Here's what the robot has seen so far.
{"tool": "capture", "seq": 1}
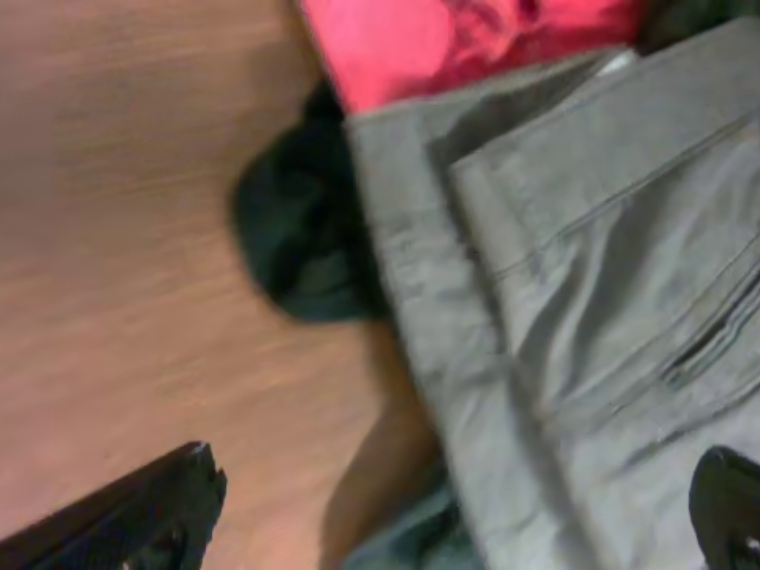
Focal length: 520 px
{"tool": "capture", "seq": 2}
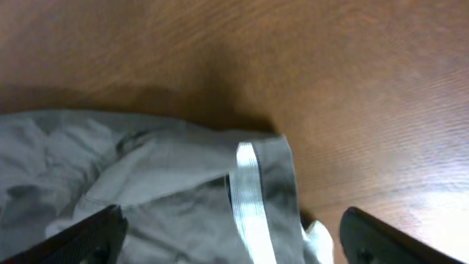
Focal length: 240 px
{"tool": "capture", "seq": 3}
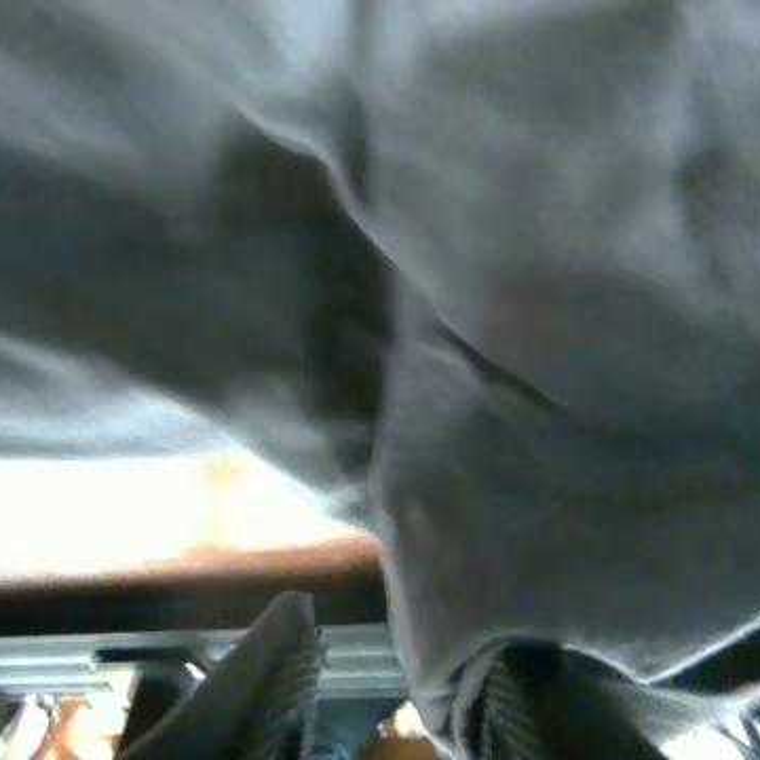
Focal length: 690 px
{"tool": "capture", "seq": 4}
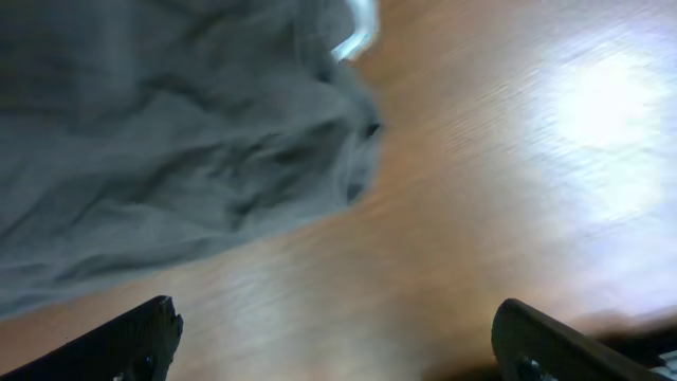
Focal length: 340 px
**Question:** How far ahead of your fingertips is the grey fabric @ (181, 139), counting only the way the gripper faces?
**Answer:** approx. 12.3 cm

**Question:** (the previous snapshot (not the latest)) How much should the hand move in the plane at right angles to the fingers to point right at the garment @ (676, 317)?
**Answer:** 5.7 cm to the right, 2.5 cm up

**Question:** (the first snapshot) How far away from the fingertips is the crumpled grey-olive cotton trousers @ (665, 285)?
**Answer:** approx. 11.9 cm

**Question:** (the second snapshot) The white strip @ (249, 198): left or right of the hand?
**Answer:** right

